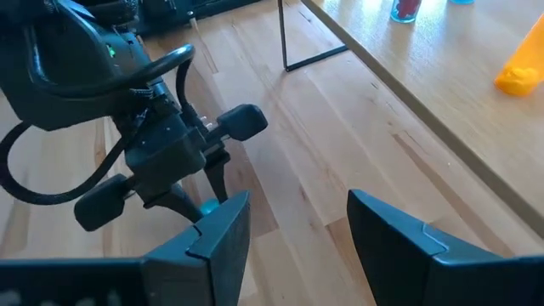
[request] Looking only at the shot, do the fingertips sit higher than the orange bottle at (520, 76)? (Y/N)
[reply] N
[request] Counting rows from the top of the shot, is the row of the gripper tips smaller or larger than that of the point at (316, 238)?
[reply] smaller
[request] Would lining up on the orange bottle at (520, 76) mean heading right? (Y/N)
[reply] Y
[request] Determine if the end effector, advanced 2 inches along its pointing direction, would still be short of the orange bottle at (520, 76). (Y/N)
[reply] Y
